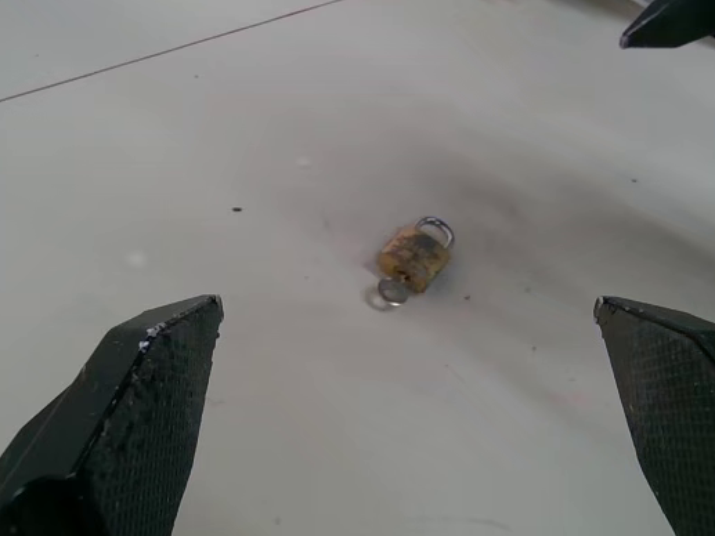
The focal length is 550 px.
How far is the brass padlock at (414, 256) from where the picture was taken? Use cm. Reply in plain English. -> In camera coordinates, the brass padlock at (414, 256) has a depth of 22.9cm.
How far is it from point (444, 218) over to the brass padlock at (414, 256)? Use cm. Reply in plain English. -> As the crow flies, point (444, 218) to the brass padlock at (414, 256) is 4.5cm.
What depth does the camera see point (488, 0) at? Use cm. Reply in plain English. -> Point (488, 0) has a depth from the camera of 50.2cm.
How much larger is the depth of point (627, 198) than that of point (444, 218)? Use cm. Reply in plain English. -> The additional distance from the camera to point (627, 198), beyond point (444, 218), is 6.2cm.
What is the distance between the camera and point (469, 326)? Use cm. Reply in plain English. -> The distance between the lens and point (469, 326) is 22.2cm.
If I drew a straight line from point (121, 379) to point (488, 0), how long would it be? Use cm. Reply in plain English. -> From point (121, 379) to point (488, 0) it is 53.0cm.
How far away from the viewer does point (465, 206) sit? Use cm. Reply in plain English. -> In camera coordinates, point (465, 206) has a depth of 27.6cm.
